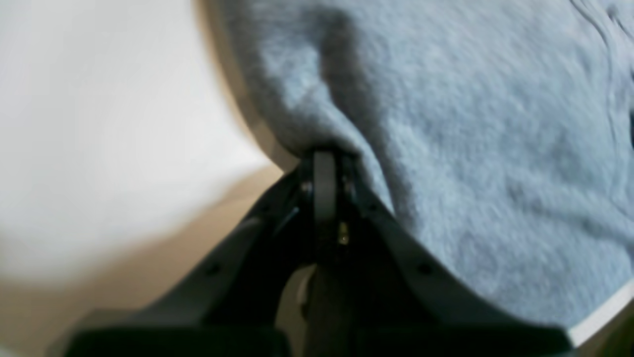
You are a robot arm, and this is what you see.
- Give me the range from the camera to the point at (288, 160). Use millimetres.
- 114 millimetres
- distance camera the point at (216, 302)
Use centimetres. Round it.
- 5 centimetres
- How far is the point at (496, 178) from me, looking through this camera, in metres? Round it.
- 0.14 metres
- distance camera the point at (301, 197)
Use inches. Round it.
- 4 inches
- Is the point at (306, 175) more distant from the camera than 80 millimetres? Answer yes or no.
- Yes
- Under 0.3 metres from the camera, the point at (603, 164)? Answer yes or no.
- Yes
